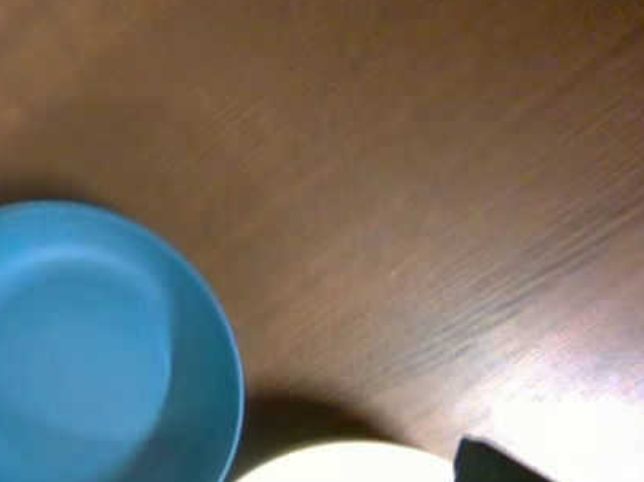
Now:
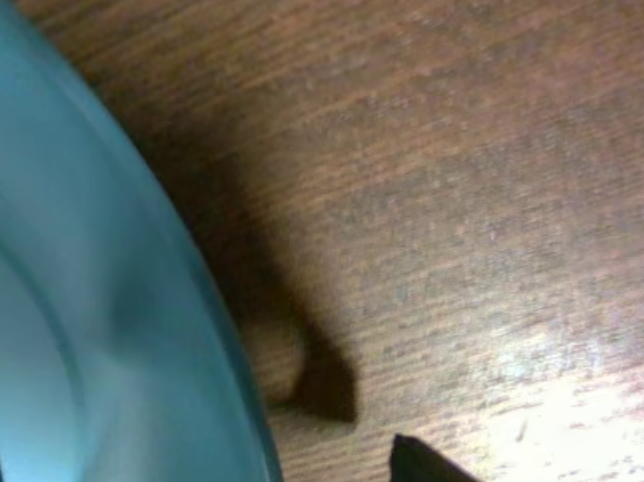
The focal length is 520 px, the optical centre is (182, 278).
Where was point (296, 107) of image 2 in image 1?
[210, 225]
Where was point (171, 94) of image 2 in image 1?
[171, 231]
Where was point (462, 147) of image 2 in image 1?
[261, 224]
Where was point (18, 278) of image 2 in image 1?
[135, 301]
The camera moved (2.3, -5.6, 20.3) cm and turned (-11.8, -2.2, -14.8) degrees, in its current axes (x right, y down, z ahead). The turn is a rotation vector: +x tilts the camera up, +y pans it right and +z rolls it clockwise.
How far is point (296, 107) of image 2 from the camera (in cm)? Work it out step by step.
Same point in image 1: (210, 225)
Lens distortion: small
With the camera's turn undone = (210, 225) rotated by (11.8, 2.2, 14.8) degrees = (259, 126)
Shift in x = 259 - 296 = -37 px
Pixels from centre = 259 - 182 = 77 px
Depth = (focal length * move right - pixels from centre * move ahead) / shift = (520 * 2.3 - 77 * 20.3) / (-37) = (1196 - 1563.1) / (-37) = -367.1 / (-37) = 9.9 cm
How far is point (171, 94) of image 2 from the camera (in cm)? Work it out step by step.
Same point in image 1: (171, 231)
Lens distortion: small
With the camera's turn undone = (171, 231) rotated by (11.8, 2.2, 14.8) degrees = (218, 122)
Shift in x = 218 - 171 = 47 px
Pixels from centre = 218 - 182 = 36 px
Depth = (focal length * move right - pixels from centre * move ahead) / shift = (520 * 2.3 - 36 * 20.3) / 47 = (1196 - 730.8) / 47 = 465.2 / 47 = 9.9 cm
